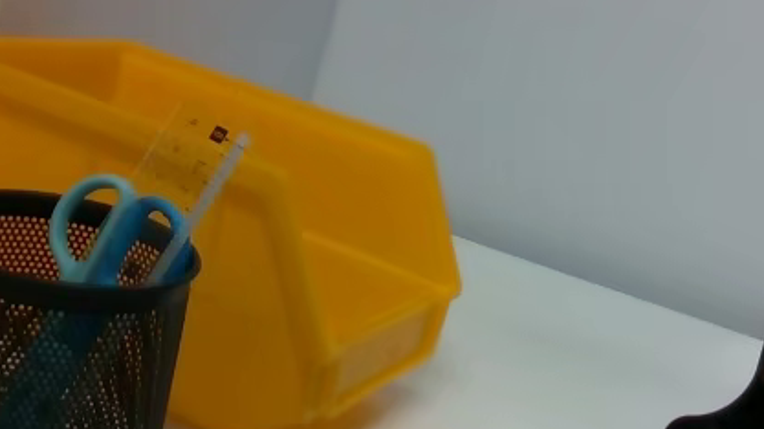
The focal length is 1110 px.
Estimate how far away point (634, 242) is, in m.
0.851
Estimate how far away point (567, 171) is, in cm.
85.6
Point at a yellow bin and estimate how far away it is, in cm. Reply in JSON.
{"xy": [301, 274], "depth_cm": 41.4}
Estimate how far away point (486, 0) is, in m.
0.846
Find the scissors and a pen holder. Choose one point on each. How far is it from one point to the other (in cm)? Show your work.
Scissors: pixel (130, 213), depth ≈ 35.2 cm
Pen holder: pixel (37, 378), depth ≈ 31.4 cm
Difference in the image plane ≈ 5.3 cm
Depth difference = 35.2 - 31.4 = 3.8 cm
Straight-line distance = √(difference in the image plane² + depth difference²) = √(5.3² + 3.8²) = 6.5 cm
